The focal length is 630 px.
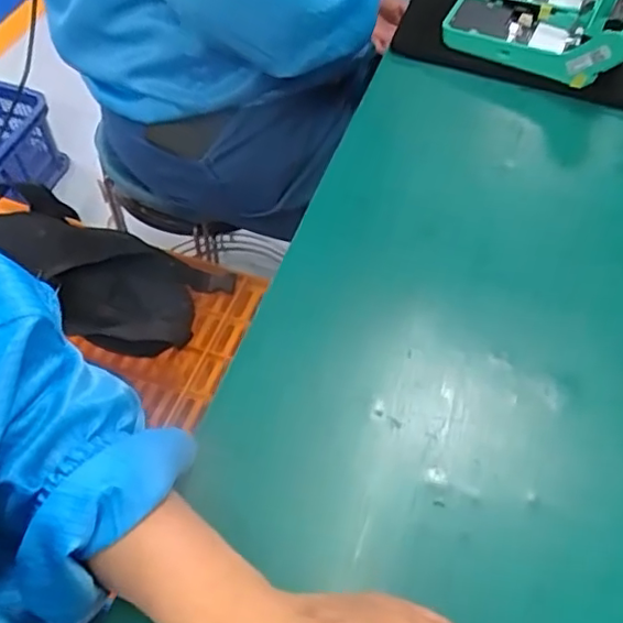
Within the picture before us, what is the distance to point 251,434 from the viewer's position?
1.360ft

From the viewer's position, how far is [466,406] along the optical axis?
1.357 ft

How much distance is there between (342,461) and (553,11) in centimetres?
50.9

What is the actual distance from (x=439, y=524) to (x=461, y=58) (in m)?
0.453

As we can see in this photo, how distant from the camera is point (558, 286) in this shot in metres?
0.523

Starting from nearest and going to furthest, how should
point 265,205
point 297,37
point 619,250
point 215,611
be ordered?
point 215,611, point 619,250, point 297,37, point 265,205

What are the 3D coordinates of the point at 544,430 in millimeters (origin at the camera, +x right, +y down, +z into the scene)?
(157, 80, 418)

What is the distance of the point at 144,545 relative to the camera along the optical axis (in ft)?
1.014

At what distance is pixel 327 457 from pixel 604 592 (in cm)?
18.3

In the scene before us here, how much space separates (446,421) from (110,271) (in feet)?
1.604

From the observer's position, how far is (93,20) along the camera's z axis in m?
0.662

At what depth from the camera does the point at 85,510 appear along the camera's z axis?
0.301m

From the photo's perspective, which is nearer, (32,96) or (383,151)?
(383,151)

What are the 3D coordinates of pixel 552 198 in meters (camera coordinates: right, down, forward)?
(0.212, -0.099, 0.551)

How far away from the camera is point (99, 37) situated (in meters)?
0.681

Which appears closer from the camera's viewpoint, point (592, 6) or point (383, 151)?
point (383, 151)

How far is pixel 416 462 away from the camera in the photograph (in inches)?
15.32

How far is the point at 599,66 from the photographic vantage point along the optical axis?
577mm

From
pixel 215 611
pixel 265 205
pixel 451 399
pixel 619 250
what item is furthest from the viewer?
pixel 265 205

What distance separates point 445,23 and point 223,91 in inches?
9.70

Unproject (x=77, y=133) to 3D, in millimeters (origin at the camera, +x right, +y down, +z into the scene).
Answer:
(-581, -442, 1614)

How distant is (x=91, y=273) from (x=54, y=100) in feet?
3.411

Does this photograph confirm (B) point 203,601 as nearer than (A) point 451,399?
Yes
